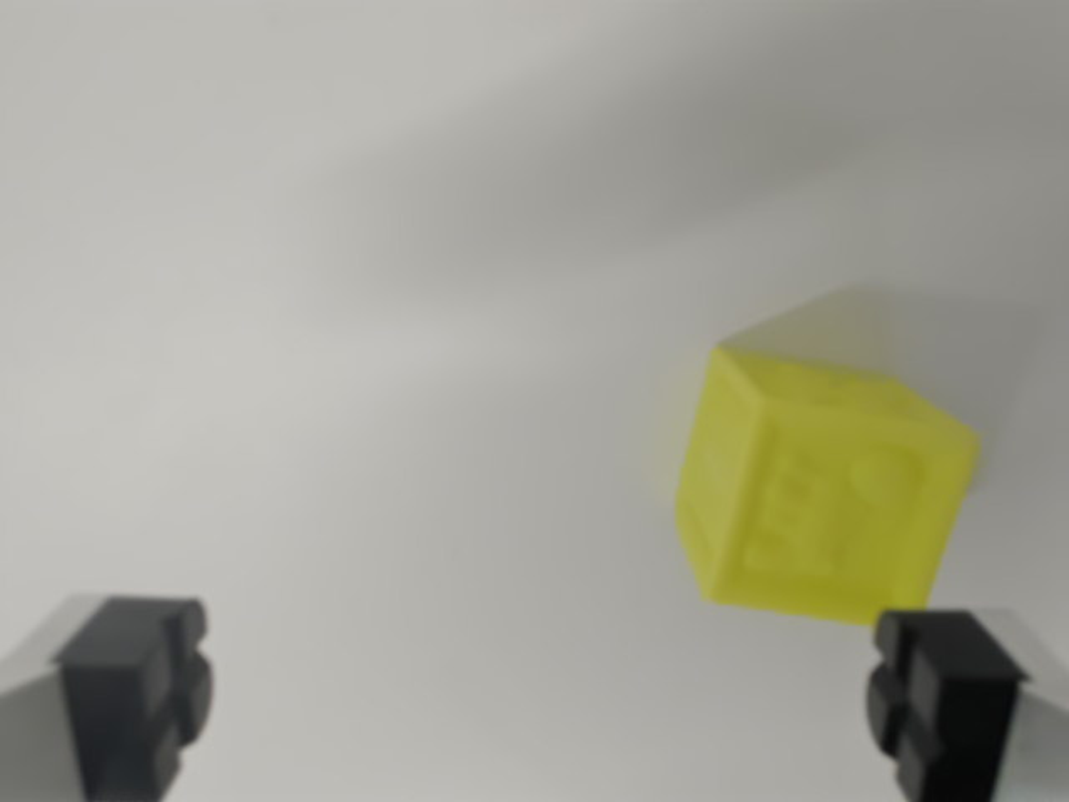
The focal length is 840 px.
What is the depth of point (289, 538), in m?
0.264
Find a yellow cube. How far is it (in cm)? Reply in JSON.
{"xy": [825, 480], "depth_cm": 20.4}
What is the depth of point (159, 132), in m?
0.232
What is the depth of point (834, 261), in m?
0.242
